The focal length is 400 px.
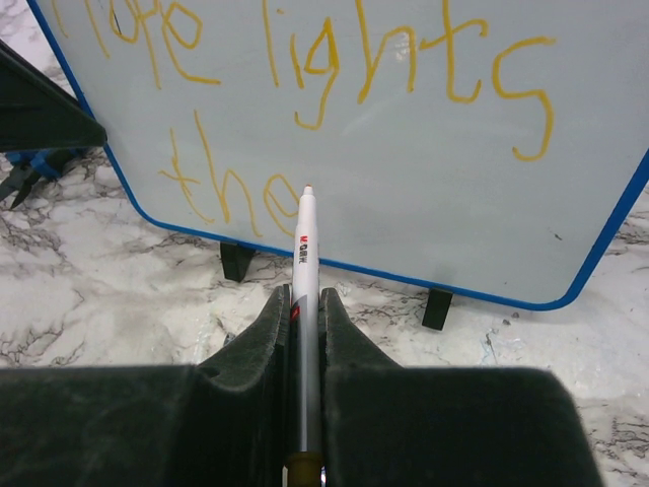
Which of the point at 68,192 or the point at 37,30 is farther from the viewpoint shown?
the point at 37,30

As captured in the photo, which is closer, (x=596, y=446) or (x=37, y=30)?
(x=596, y=446)

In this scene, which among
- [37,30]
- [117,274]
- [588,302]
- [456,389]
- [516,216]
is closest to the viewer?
[456,389]

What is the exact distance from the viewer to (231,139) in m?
0.224

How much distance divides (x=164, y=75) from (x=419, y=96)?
133 mm

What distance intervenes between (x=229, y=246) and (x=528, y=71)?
204 mm

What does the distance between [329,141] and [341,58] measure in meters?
0.042

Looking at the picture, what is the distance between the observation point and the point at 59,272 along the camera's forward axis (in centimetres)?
32.6

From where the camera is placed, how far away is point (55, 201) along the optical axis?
36.0cm

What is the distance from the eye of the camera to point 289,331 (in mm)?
107

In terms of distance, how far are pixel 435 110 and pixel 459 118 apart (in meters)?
0.012

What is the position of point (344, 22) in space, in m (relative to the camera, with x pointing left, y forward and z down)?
(-0.007, 0.168, -0.095)

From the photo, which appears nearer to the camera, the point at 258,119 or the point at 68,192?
the point at 258,119

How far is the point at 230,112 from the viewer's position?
212 millimetres

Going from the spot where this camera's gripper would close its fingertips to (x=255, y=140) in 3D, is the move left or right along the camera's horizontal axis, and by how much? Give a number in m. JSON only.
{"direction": "left", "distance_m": 0.034}

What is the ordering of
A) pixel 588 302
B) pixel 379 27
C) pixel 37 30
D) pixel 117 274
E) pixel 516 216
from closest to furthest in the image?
pixel 379 27 < pixel 516 216 < pixel 588 302 < pixel 117 274 < pixel 37 30

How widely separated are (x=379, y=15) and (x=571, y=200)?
0.122m

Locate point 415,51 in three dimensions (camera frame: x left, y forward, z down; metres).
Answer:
(-0.037, 0.169, -0.083)

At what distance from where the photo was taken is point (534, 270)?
0.218 meters

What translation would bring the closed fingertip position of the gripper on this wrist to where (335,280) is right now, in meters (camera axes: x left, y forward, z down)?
(-0.011, 0.130, 0.004)

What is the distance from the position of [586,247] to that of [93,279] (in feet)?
1.119

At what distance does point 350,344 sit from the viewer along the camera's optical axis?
0.303 ft

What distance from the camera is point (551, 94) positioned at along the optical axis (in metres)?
0.164

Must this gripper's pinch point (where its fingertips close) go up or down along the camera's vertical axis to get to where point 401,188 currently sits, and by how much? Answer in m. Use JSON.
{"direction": "up", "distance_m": 0.051}

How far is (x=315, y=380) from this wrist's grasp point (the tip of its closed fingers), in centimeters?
5.0

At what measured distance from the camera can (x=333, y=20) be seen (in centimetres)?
16.9

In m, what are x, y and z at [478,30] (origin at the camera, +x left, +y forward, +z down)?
(-0.060, 0.158, -0.086)
